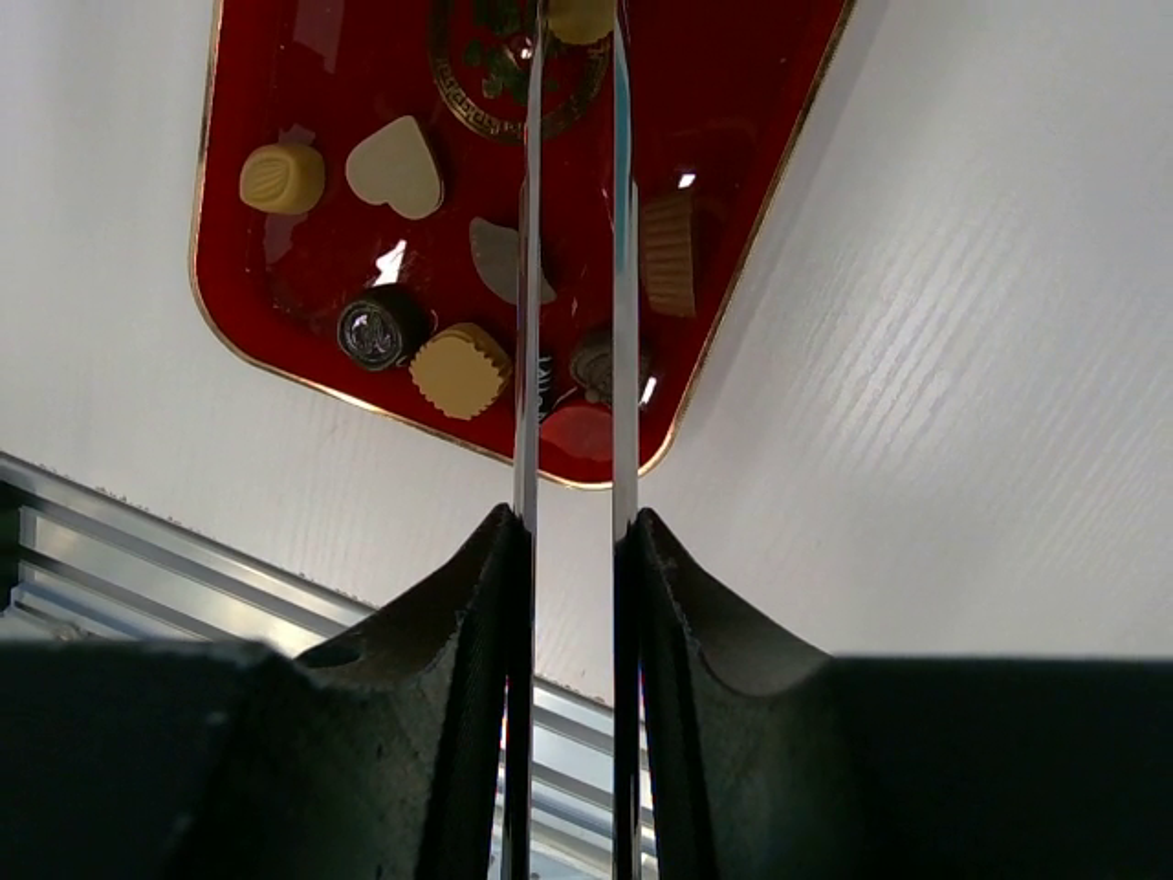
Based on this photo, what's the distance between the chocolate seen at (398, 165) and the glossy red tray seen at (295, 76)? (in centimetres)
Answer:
4.8 centimetres
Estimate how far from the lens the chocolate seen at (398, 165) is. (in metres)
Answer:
0.215 metres
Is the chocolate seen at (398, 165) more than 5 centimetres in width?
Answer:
No
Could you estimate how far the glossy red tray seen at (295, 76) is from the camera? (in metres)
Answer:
0.223 metres
